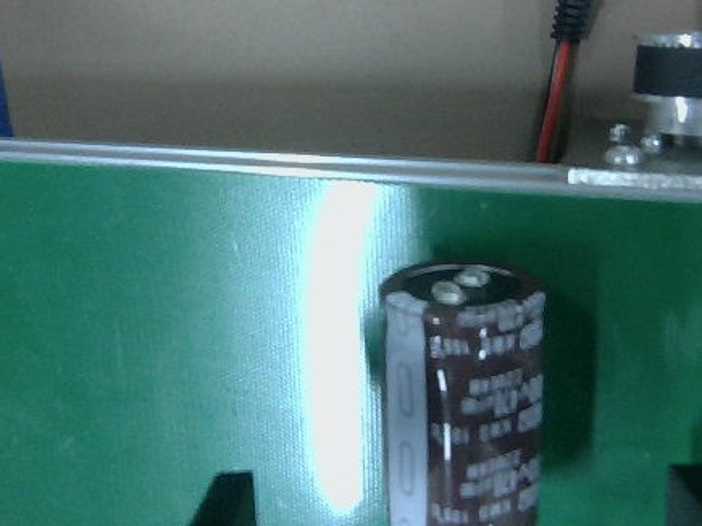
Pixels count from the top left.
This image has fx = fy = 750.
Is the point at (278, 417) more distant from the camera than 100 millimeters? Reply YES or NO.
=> YES
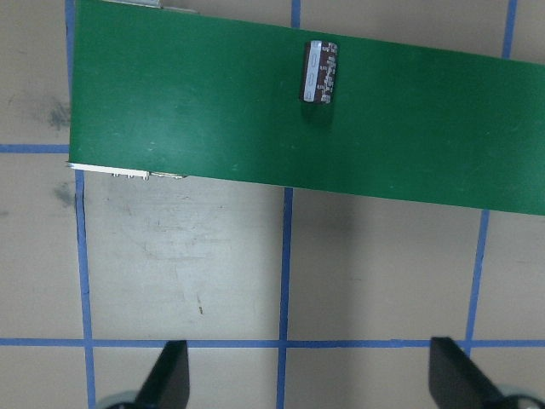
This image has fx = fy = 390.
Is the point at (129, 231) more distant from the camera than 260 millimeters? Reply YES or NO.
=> YES
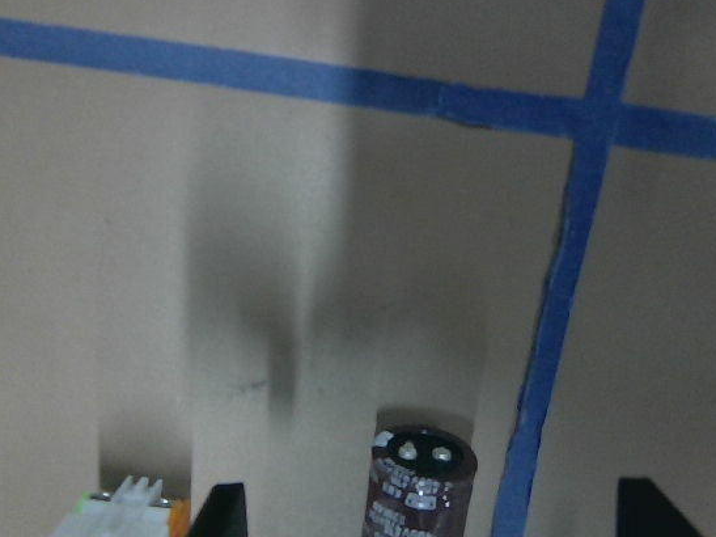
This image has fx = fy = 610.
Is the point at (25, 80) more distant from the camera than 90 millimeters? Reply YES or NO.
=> YES
